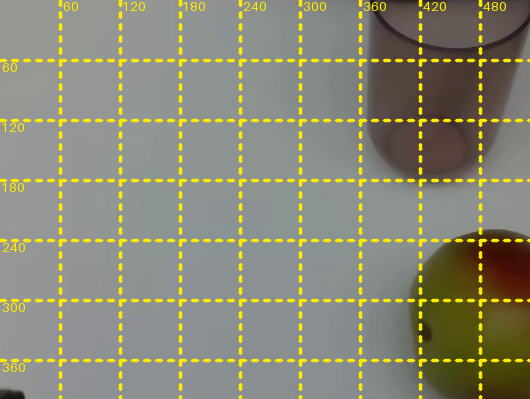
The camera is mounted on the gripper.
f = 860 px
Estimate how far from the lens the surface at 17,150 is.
388 mm

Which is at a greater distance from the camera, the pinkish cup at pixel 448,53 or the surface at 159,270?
the surface at 159,270

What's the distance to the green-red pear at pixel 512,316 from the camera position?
275 mm

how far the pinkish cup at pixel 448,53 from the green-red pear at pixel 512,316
92 mm

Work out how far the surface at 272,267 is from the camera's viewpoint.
351 mm

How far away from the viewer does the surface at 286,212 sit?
365 mm

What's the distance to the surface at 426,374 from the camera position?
299 mm

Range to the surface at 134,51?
419 mm

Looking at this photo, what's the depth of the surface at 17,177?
380 mm

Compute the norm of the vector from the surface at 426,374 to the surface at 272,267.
81 mm

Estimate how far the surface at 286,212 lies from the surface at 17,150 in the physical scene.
125 mm

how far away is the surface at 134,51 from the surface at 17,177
86 mm

